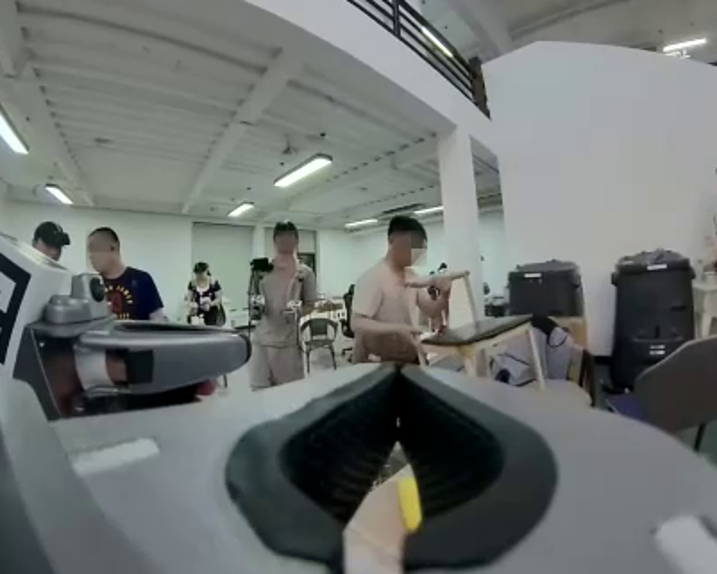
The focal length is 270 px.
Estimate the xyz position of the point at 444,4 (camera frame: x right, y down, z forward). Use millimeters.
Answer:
(1410, -5080, 3070)

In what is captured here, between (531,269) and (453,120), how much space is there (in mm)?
1414

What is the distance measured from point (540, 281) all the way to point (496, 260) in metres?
3.451

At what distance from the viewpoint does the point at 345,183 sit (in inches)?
151.49

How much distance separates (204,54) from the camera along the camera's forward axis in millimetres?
1300

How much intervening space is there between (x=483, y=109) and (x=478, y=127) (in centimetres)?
77.2

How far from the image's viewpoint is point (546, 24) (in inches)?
117.99

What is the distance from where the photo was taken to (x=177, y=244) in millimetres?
4779

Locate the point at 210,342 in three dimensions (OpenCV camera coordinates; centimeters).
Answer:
(-8.7, 3.4, 15.4)

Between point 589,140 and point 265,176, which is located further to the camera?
point 265,176

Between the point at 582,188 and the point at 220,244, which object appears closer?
the point at 582,188

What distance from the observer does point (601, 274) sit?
1.891 metres

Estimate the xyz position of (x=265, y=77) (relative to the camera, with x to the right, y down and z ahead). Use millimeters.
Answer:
(-728, -1457, 1553)

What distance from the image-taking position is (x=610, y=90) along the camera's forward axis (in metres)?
1.460

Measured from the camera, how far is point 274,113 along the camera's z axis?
210.9cm

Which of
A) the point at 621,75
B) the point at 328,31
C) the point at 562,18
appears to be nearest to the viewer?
the point at 328,31

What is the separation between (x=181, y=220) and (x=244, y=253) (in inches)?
54.30

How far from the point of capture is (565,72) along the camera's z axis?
1.732 metres

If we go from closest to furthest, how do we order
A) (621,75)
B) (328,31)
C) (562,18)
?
(328,31)
(621,75)
(562,18)

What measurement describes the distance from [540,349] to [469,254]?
0.959 meters

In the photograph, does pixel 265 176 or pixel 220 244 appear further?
pixel 220 244

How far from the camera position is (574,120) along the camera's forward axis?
5.936 feet

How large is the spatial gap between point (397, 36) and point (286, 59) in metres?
1.042
